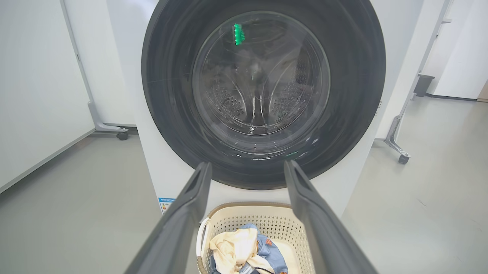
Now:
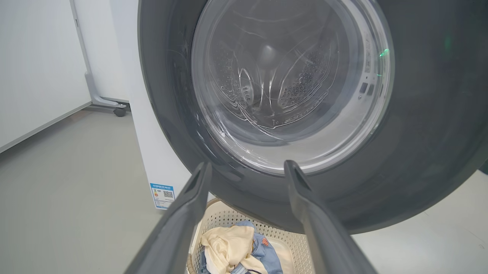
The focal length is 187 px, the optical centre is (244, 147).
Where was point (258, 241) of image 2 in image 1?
[262, 241]
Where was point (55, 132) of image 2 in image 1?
[63, 160]
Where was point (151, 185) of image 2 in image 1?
[159, 199]
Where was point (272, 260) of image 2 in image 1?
[277, 258]
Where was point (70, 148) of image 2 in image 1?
[79, 174]
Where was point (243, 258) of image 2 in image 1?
[249, 257]
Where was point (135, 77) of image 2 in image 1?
[140, 104]
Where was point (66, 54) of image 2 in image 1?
[70, 87]
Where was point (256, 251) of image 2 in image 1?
[261, 250]
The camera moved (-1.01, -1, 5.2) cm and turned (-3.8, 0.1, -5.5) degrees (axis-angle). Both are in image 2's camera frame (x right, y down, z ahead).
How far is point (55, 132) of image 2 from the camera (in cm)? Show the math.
Match in image 1: (63, 160)
Lens distortion: too large to triangulate
Estimated depth: about 86.6 cm
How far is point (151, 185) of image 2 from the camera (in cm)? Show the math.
Match in image 1: (159, 199)
Lens distortion: small
Corrected for the turn = (159, 199) rotated by (3.8, -0.1, 5.5) degrees = (156, 178)
Disparity in y = 178 - 185 = -7 px, too small to triangulate
Estimated depth: about 52.2 cm
